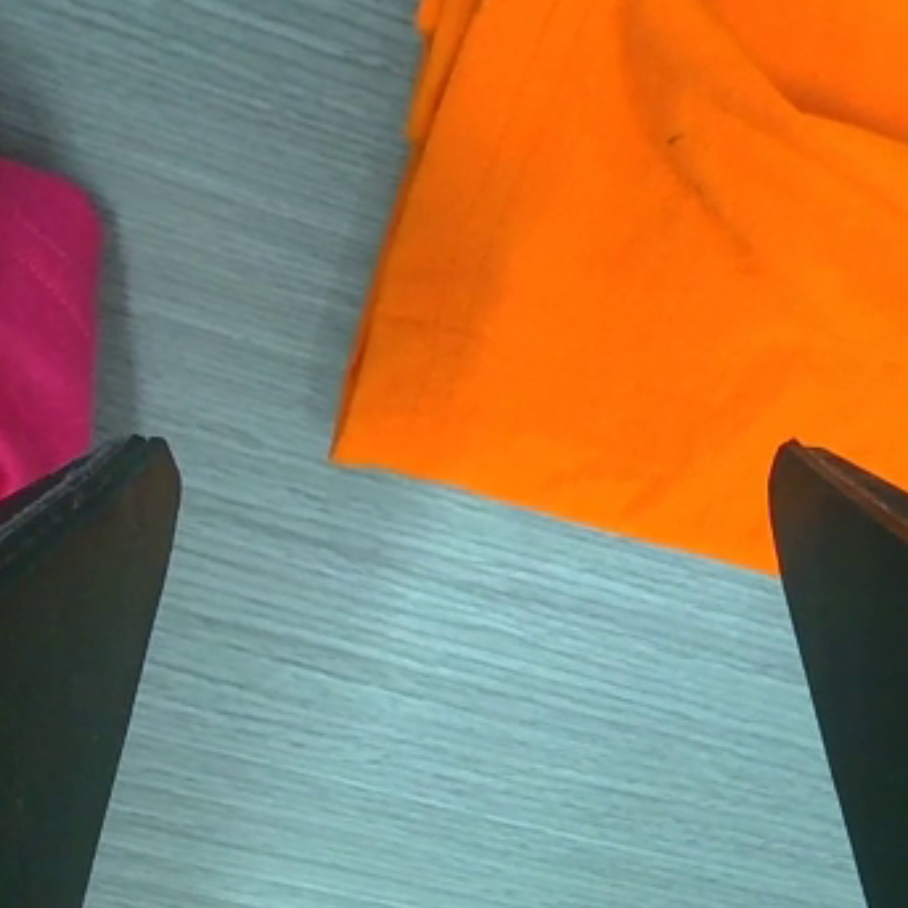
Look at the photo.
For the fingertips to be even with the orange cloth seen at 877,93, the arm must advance 10 centimeters.
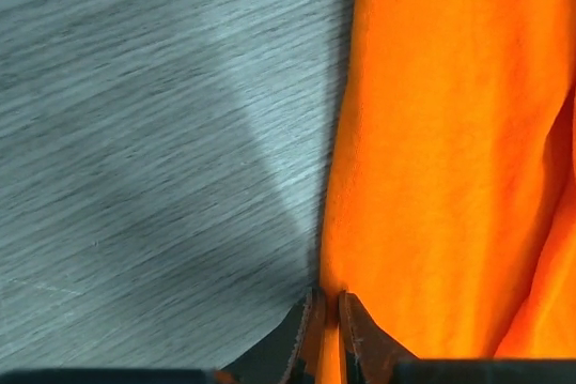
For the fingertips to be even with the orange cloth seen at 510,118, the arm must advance 5 centimeters.
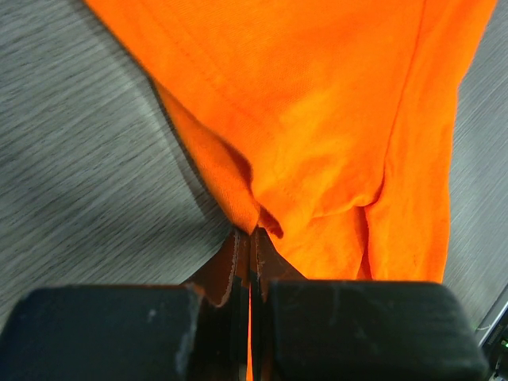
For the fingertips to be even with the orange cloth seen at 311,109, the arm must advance 5 centimeters.
